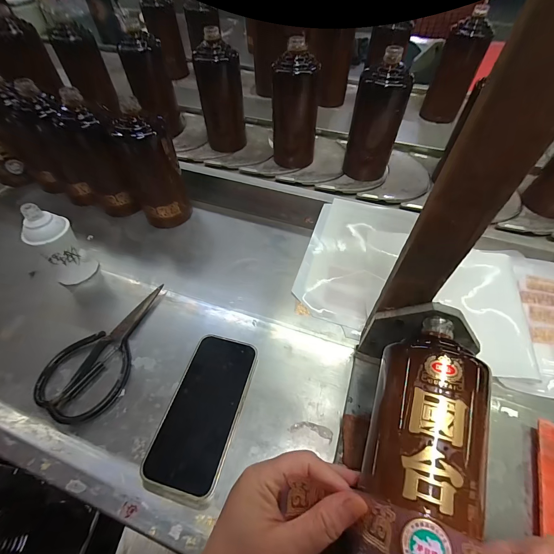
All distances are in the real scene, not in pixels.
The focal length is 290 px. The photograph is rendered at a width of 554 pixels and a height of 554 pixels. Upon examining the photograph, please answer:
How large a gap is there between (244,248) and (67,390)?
0.989 ft

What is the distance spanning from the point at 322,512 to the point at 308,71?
55.3cm

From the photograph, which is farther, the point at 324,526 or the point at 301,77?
the point at 301,77

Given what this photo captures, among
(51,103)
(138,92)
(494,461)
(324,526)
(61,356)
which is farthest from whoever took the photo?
(138,92)

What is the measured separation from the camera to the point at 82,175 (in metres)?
0.499

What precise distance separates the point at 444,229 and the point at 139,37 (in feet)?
2.035

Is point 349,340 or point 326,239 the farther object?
point 326,239

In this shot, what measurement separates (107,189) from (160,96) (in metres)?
0.236

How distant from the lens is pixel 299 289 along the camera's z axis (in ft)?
1.403

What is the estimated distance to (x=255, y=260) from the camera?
0.478m

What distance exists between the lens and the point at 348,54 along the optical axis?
655 millimetres

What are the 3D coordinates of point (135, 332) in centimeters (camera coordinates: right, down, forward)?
(-19.1, 7.4, 39.3)

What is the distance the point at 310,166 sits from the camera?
57.5 centimetres

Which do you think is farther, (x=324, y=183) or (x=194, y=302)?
(x=324, y=183)

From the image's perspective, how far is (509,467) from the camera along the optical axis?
297 mm

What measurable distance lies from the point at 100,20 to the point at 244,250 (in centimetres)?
116.1

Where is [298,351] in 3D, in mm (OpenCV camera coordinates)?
(27, 95, 373)

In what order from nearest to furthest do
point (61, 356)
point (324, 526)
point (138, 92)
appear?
point (324, 526) < point (61, 356) < point (138, 92)

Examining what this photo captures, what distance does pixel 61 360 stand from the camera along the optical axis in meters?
0.355

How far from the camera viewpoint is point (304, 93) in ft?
1.596

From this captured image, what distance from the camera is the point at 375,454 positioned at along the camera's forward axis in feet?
0.735

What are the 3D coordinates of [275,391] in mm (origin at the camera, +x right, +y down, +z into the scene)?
(-2, 134, 341)

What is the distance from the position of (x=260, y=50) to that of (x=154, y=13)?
29.4cm
